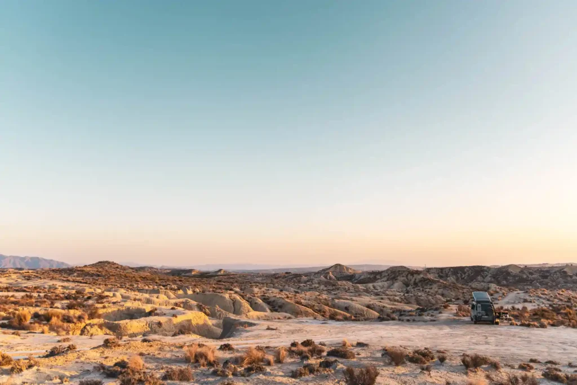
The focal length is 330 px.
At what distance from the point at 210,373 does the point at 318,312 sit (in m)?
31.8

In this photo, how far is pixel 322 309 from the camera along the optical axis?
4428 centimetres

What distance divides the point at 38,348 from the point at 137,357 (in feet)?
19.4

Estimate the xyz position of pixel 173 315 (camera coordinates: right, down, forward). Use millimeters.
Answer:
(-9717, 10406, 27625)

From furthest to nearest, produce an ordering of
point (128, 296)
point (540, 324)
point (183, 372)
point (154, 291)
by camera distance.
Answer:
point (154, 291) > point (128, 296) > point (540, 324) > point (183, 372)

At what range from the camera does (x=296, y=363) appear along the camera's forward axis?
592 inches

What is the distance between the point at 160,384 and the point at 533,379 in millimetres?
14207

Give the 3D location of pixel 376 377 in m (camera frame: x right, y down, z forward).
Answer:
(3.49, 7.31, 12.95)

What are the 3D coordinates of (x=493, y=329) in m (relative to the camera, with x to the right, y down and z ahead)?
(17.69, 11.83, 28.30)

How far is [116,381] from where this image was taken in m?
11.4

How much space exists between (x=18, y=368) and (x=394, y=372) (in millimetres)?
14278

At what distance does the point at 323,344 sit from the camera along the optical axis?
64.7 feet

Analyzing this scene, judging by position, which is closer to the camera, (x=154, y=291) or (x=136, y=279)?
(x=154, y=291)

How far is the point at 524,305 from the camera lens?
4350cm

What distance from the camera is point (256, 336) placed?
957 inches

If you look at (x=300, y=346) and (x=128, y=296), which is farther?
(x=128, y=296)

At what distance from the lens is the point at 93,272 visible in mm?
77875

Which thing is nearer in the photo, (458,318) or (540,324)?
(540,324)

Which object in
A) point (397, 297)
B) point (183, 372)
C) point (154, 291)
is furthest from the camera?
point (397, 297)

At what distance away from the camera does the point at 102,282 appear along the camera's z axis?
5431 centimetres

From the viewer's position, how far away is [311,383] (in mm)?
12312

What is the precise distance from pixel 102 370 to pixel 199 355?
382 cm

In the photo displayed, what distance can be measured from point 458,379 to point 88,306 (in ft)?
87.8
